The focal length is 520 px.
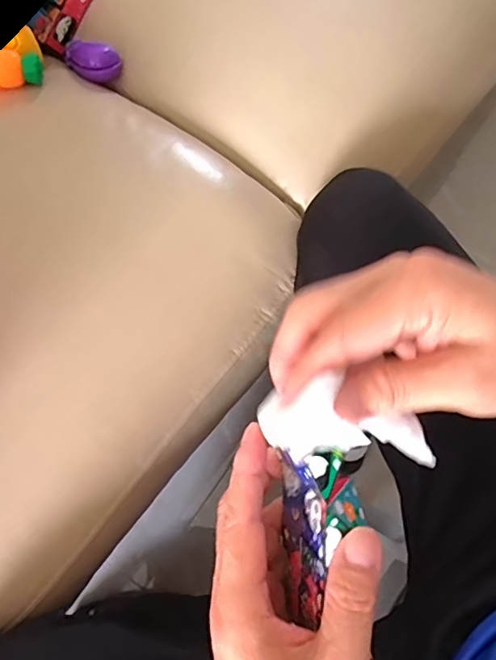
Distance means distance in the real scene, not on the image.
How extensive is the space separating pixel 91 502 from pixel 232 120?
14.85 inches

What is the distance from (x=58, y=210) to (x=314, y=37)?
0.321 m

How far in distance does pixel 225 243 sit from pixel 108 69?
236mm

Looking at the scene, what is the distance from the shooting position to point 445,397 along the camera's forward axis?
223 mm

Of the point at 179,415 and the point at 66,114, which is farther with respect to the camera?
the point at 66,114

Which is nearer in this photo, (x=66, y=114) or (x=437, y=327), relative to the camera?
(x=437, y=327)

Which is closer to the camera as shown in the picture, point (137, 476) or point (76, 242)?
point (137, 476)

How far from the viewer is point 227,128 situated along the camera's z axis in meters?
0.514

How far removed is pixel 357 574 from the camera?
0.766 ft

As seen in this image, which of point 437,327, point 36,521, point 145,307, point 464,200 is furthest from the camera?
point 464,200

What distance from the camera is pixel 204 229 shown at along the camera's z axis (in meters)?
0.471

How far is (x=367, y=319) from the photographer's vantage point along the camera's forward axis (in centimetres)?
22.2

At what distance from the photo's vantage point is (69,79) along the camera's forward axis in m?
0.532

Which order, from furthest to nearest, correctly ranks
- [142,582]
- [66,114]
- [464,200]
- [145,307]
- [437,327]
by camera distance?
[464,200]
[142,582]
[66,114]
[145,307]
[437,327]

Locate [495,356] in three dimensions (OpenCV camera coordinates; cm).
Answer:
(10.3, 1.1, 21.5)

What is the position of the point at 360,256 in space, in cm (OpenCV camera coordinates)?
(9.8, -6.4, 45.0)

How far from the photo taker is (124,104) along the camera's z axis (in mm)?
532

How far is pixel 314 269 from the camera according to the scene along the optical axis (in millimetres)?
470

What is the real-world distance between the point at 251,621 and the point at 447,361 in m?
0.143

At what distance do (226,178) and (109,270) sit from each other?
14.2 centimetres

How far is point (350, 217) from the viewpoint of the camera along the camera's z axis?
447 millimetres

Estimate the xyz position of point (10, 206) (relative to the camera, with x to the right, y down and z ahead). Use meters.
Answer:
(-0.224, -0.116, 0.487)

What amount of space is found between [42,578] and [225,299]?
265 millimetres
